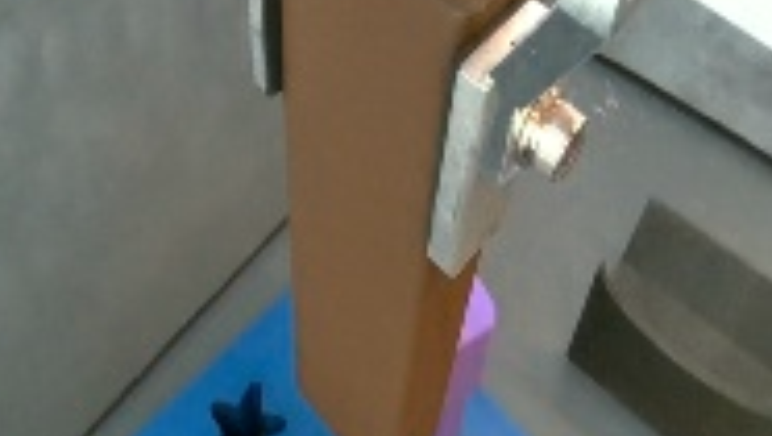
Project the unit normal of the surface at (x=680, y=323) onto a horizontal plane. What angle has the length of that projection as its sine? around 2 degrees
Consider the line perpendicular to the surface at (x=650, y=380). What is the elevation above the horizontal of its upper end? around 1 degree
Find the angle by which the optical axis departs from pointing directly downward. around 42 degrees
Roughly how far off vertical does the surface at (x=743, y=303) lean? around 40 degrees
